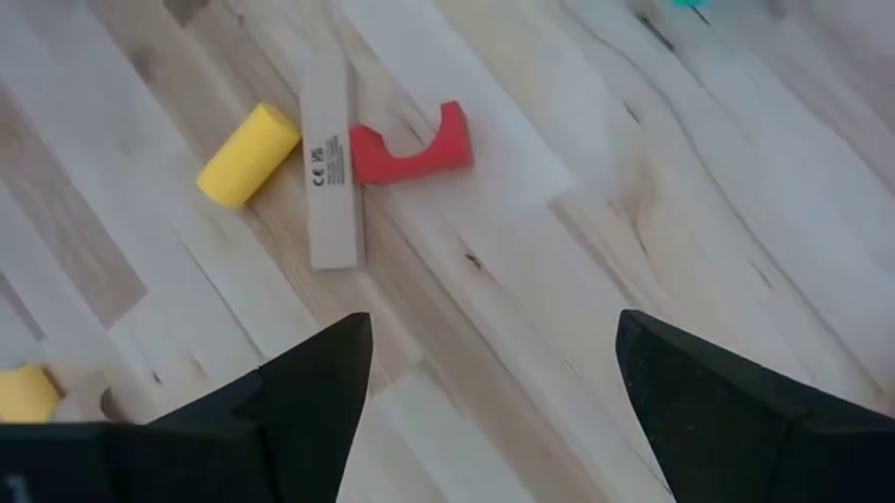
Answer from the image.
If the yellow cylinder near column 249, row 155 were spun around to face directly away from the red arch block near column 411, row 169, which side of the picture would it be facing, left or right?
Left
If a bug swapped left and right in a detector, which object would it wrongly call the left one, the yellow cylinder near column 249, row 155 or the red arch block near column 411, row 169?
The red arch block
